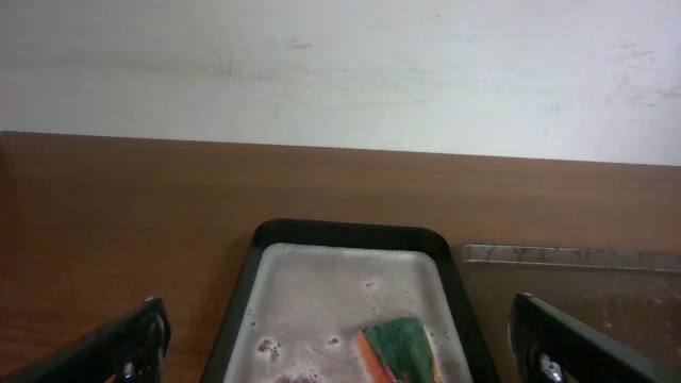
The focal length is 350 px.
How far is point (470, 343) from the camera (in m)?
0.261
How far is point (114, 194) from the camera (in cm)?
44.6
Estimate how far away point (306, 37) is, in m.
0.536
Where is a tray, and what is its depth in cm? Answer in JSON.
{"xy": [315, 260], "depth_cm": 34.3}
